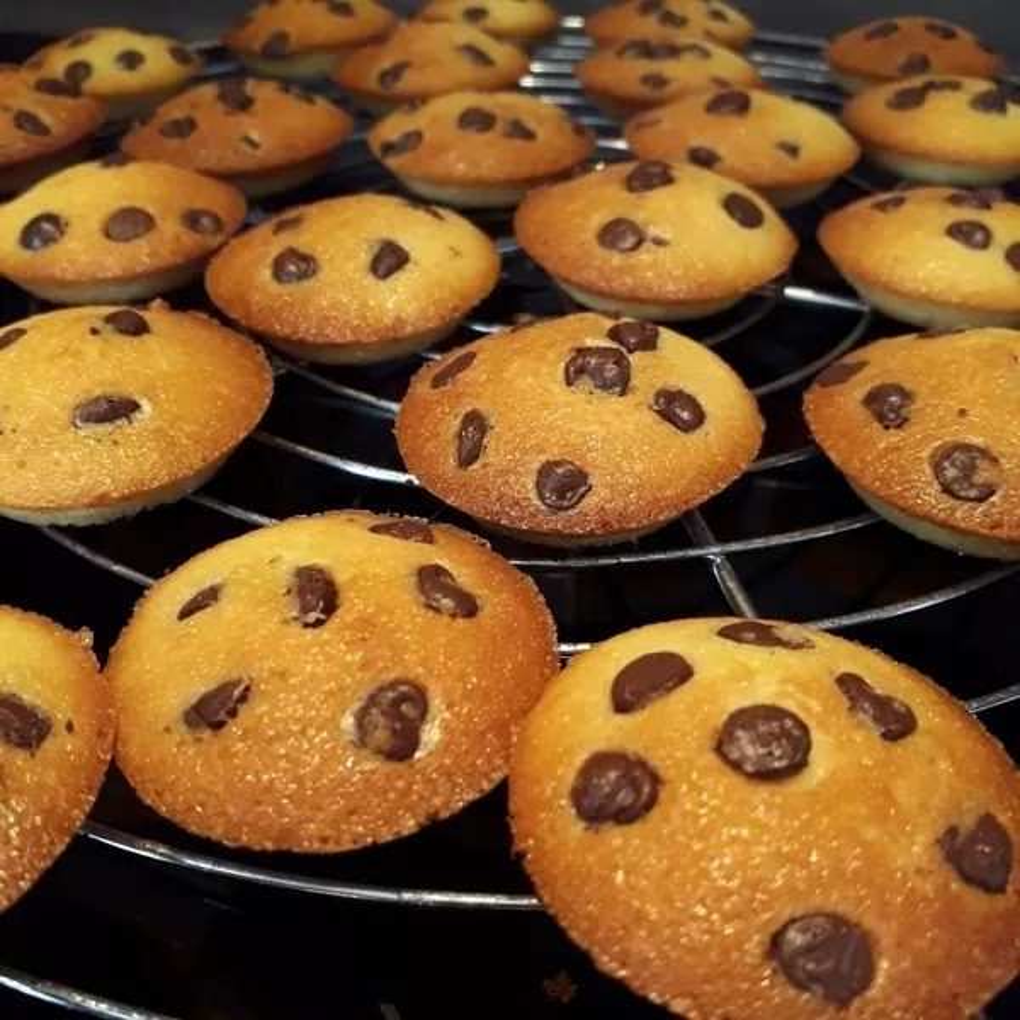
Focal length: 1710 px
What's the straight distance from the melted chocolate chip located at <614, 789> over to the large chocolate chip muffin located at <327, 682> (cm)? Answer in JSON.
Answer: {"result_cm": 4.4}
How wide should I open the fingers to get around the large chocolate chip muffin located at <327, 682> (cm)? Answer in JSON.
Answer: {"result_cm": 6.4}
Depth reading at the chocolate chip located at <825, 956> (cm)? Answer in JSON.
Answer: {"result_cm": 21.6}
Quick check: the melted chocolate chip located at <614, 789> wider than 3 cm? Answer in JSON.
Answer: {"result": false}
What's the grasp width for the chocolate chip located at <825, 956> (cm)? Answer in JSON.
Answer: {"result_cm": 1.3}
